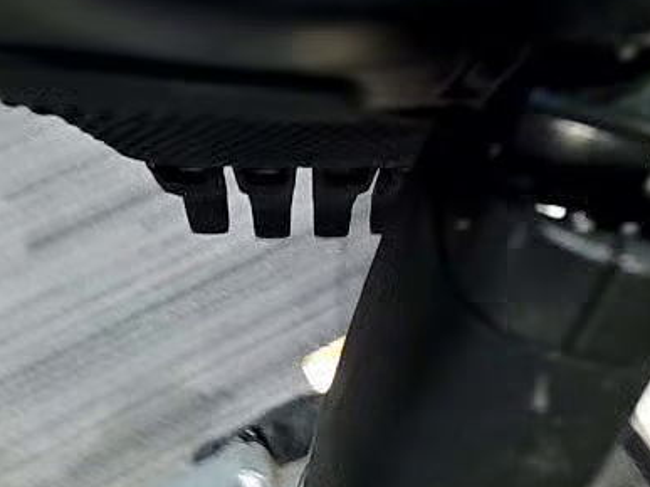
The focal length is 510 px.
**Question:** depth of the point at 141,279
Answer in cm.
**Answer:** The point at 141,279 sits about 61.9 centimeters away.

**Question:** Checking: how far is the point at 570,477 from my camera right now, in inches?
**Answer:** The point at 570,477 sits about 2.0 inches away.

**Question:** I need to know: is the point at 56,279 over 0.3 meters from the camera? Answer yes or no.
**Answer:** yes

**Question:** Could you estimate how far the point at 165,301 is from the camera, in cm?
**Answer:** Approximately 61.2 centimeters.

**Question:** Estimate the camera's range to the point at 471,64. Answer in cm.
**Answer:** The camera is 5.4 centimeters from the point at 471,64.

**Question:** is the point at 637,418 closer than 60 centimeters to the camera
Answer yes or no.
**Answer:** yes

